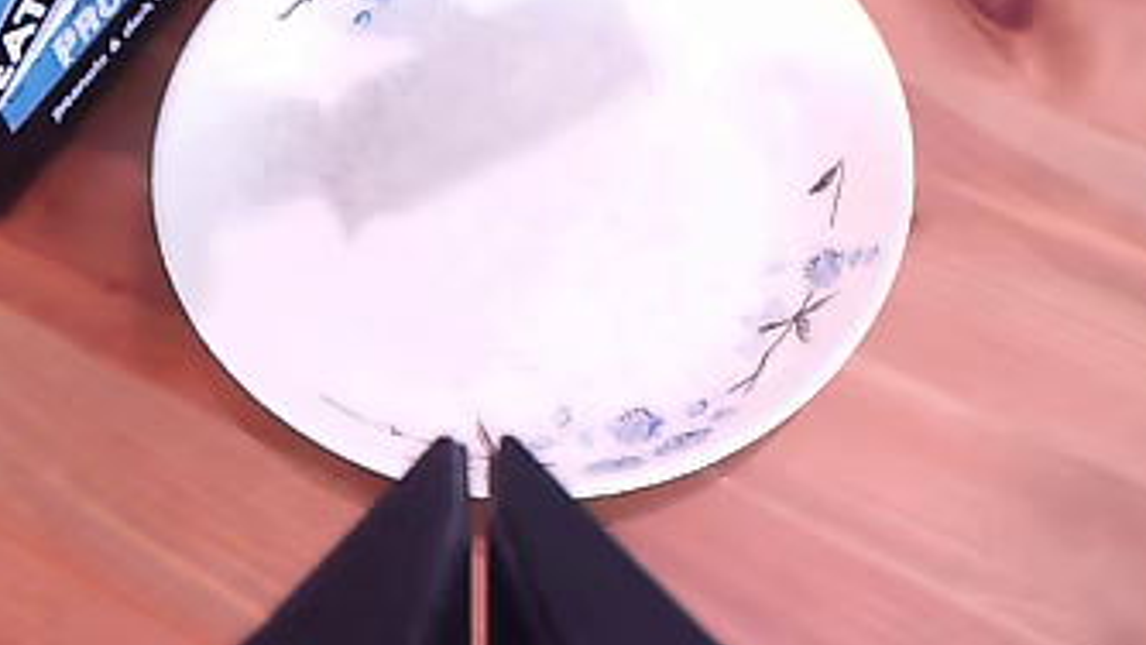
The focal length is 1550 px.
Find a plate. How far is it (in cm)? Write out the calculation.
Position in the image: (571, 200)
Endpoints: (172, 280), (899, 89)
Span in the image = √((899 - 172)² + (280 - 89)²) = 752 px
Actual span ≈ 19.1 cm
Distance from the camera = focal length × actual span / span in the image = 1550 × 19.1 / 752 = 39.4 cm
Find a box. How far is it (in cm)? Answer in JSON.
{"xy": [5, 56], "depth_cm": 40.0}
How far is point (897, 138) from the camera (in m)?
0.392
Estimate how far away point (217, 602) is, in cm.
37.7
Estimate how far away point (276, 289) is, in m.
0.403
